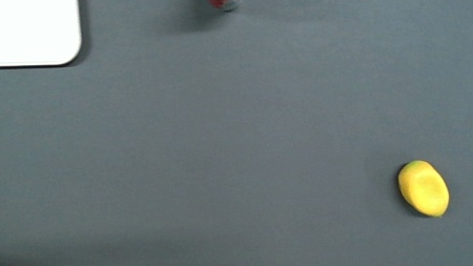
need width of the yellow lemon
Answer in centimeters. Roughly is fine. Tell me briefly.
6 cm, roughly.
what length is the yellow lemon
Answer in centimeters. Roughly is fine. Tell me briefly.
Approximately 8 cm.
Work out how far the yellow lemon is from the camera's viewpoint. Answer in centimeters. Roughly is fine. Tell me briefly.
About 56 cm from the camera.
